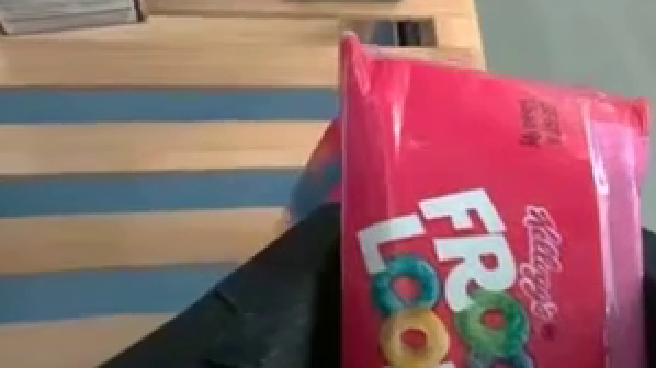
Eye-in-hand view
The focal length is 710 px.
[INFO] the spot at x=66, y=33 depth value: 21.8 cm
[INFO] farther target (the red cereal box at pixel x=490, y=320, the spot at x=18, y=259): the spot at x=18, y=259
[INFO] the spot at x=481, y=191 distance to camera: 7.9 cm
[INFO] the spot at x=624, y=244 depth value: 7.9 cm
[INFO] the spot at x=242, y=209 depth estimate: 21.1 cm
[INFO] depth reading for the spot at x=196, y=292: 20.2 cm
